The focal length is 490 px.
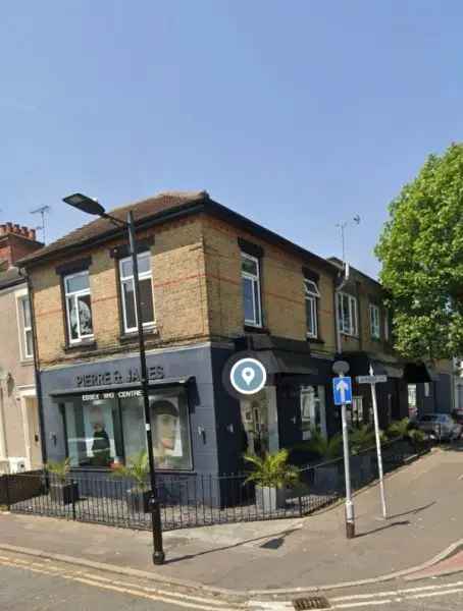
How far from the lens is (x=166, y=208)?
38.0 feet

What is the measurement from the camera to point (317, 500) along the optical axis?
11.0 metres

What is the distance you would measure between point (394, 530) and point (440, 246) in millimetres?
10222

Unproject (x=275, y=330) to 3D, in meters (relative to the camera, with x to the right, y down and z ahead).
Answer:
(1.24, 0.70, 13.64)

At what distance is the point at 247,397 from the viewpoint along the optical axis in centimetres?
1227

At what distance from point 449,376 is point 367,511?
26.3m

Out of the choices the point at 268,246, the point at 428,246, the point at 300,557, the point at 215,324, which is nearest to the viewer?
the point at 300,557

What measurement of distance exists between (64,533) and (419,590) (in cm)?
697

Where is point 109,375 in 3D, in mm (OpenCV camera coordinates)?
(-3186, 1826, 12773)

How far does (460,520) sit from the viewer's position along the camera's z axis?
9.26m

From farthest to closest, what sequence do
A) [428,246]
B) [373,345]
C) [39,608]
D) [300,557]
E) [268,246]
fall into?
1. [373,345]
2. [428,246]
3. [268,246]
4. [300,557]
5. [39,608]

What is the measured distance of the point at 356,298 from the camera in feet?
63.1

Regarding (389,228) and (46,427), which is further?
(389,228)

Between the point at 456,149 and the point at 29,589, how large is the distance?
1751cm

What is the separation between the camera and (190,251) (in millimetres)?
11438

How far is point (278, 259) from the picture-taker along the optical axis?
1414 centimetres

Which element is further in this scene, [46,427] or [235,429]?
[46,427]

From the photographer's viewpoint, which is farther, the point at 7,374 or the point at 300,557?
the point at 7,374

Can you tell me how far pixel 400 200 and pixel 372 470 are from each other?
10234 mm

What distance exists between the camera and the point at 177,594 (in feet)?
22.0

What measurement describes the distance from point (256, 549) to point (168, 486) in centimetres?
398

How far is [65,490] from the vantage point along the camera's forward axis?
12.4 m

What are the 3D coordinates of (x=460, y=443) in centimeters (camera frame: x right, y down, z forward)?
(972, 587, 2075)
